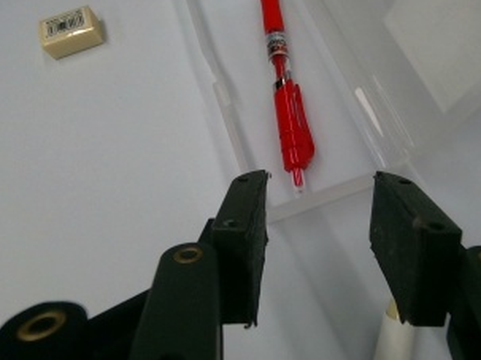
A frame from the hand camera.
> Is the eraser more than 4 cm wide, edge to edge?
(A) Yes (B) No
(B)
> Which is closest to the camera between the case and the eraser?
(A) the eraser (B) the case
(B)
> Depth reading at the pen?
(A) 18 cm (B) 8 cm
(A)
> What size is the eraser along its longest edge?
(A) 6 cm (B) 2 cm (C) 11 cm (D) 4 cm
(D)
